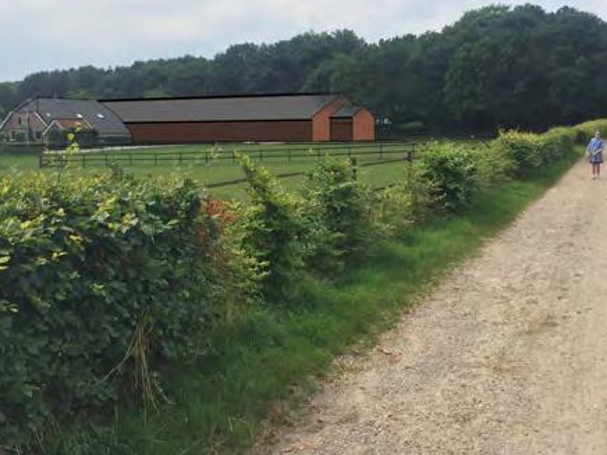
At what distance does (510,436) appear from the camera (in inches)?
198

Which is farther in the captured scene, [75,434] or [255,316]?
[255,316]

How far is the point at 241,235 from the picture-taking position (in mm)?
7222

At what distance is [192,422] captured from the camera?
4.84 meters

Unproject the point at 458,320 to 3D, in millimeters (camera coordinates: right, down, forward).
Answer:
(1603, 963, 8153)

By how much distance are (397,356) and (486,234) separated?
775 cm

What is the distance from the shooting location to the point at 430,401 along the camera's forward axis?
5.72 meters

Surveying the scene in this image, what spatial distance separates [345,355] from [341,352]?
0.17 ft

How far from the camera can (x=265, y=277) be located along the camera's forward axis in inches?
300

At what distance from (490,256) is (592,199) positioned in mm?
9350

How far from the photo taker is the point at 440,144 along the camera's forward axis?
635 inches

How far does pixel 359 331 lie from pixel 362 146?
5034 centimetres

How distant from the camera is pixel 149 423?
4.62m

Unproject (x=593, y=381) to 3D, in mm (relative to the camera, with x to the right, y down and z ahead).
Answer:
(2203, 1172, 6029)

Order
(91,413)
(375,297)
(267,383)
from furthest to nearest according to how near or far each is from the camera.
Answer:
1. (375,297)
2. (267,383)
3. (91,413)

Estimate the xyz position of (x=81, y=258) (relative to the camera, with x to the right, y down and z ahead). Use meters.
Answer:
(-1.16, 0.16, 4.05)

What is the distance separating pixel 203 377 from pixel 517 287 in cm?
540

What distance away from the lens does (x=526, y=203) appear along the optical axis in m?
19.1

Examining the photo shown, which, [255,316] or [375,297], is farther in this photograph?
[375,297]

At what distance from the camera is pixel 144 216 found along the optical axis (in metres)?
4.72

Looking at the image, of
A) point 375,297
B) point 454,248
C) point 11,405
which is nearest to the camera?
point 11,405

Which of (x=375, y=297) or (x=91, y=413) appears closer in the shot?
(x=91, y=413)

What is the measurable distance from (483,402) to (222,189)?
1573 cm
